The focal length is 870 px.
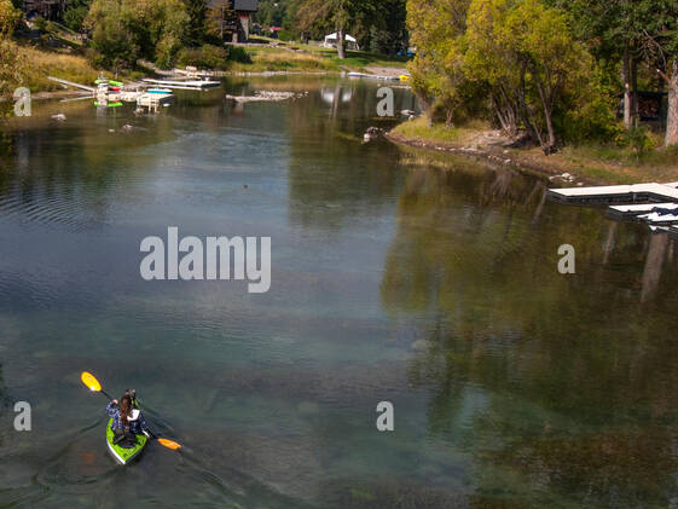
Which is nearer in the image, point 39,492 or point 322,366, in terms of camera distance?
point 39,492

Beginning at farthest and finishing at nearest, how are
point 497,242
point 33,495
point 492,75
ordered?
point 492,75 > point 497,242 > point 33,495

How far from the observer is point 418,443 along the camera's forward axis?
25.0 m

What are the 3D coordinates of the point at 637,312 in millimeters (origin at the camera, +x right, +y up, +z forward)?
(12199, -2531, 38566)

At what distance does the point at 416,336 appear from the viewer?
33.3m

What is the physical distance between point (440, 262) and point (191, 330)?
16.1 metres

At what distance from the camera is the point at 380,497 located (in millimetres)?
21809

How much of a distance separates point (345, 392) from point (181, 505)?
8.41m

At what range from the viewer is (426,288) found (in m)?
39.7

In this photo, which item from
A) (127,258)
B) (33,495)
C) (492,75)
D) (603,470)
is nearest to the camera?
(33,495)

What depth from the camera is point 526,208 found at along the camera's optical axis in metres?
58.7

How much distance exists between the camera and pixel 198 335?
31479 millimetres

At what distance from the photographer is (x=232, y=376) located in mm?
27974

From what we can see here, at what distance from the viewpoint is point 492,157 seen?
7693cm

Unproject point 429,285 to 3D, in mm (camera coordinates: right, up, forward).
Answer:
(3912, -1482, 40141)

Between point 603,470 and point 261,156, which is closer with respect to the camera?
point 603,470

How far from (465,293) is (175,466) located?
801 inches

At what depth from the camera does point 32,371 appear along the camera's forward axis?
2698 cm

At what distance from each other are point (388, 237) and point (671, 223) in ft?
56.9

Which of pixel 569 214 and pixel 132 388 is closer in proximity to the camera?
pixel 132 388

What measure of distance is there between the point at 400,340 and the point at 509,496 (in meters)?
10.8

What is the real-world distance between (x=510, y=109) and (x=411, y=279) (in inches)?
1681

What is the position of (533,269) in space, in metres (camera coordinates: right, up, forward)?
(9.23, -0.82, 44.38)
